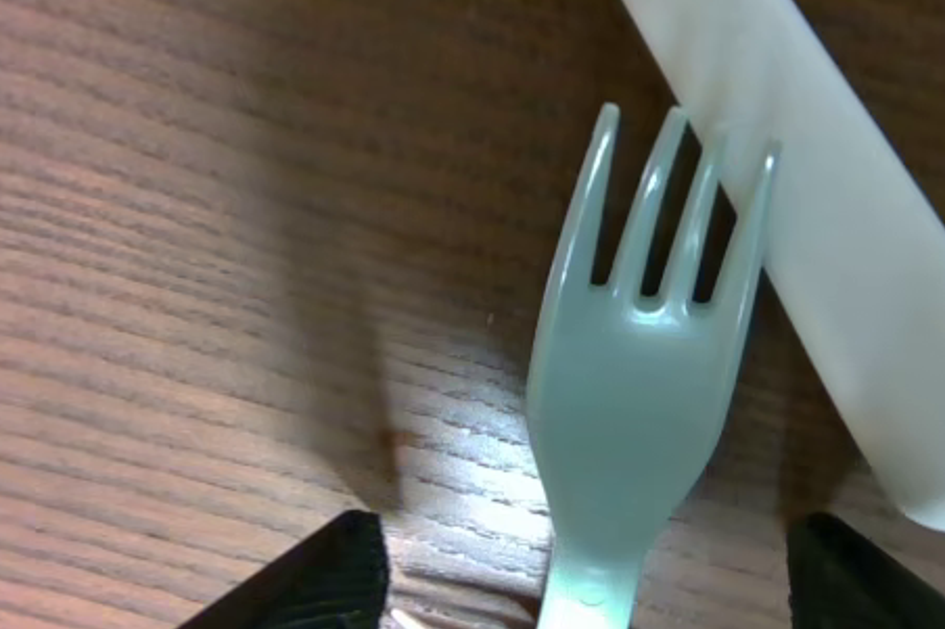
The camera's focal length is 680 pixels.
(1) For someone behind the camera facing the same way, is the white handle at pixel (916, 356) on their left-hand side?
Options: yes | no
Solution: no
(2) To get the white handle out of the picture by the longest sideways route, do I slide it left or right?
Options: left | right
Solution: left
